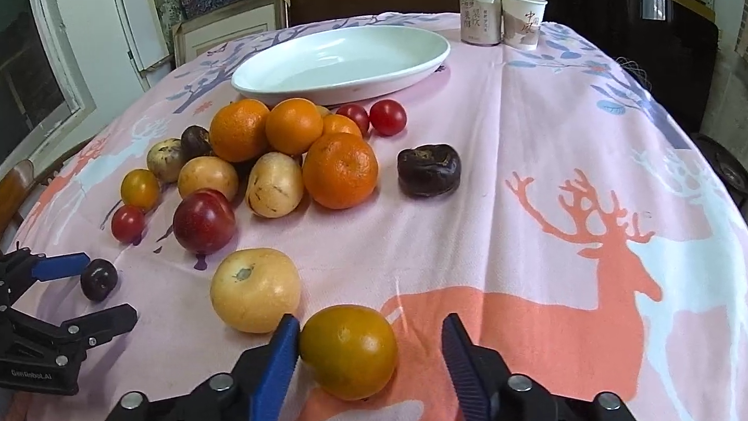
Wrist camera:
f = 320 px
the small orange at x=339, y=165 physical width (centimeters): 4
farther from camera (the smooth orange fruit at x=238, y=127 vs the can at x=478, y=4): can
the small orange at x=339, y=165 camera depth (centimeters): 18
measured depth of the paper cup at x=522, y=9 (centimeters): 33
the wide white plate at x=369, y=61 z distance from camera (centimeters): 36
